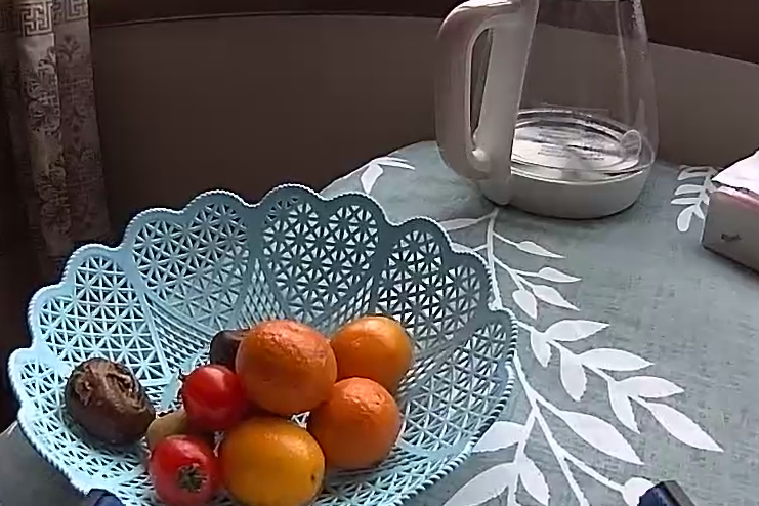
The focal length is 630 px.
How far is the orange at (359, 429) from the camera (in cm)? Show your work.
True span ≈ 3.2 cm
Opposite edges: (325, 401), (388, 453)
Span in pixels = √((388 − 325)² + (453 − 401)²) = 82 px
Depth = focal length × true span ÷ span in pixels = 630 × 3.2 ÷ 82 = 24.6 cm
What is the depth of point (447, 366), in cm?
29.1
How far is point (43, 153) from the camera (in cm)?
84.2
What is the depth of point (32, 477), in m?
0.247
